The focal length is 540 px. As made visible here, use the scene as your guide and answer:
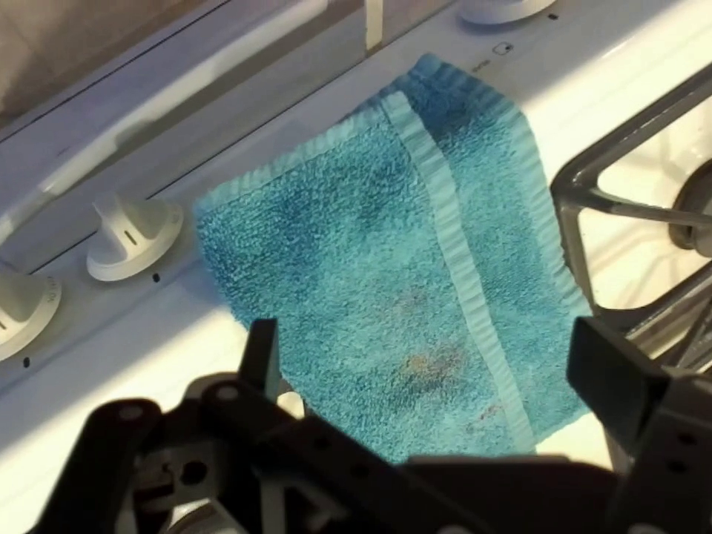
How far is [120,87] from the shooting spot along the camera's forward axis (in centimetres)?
70.6

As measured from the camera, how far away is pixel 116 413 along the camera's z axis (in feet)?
0.340

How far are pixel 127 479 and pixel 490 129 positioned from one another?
0.722ft

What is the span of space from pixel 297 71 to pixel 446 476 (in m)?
0.358

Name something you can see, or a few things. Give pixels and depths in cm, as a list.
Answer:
- oven handle (90,151): 33.6 cm
- towel (365,245): 24.7 cm

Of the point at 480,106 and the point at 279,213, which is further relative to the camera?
the point at 480,106

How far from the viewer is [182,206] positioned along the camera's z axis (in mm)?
307

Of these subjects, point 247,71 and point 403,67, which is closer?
point 403,67

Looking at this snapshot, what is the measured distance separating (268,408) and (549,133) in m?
0.229

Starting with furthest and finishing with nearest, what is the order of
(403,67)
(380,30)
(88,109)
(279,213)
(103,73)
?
1. (103,73)
2. (88,109)
3. (380,30)
4. (403,67)
5. (279,213)

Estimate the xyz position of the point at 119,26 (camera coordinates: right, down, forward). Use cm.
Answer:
(-44.1, -44.9, 99.4)

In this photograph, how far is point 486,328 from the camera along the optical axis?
0.962 ft

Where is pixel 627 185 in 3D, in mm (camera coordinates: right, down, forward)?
(160, -48, 331)

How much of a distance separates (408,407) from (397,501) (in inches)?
8.39

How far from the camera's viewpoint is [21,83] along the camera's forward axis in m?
0.970

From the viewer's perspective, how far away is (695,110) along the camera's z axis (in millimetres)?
331

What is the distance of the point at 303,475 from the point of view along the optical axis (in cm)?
8.5

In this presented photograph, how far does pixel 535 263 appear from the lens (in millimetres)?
294
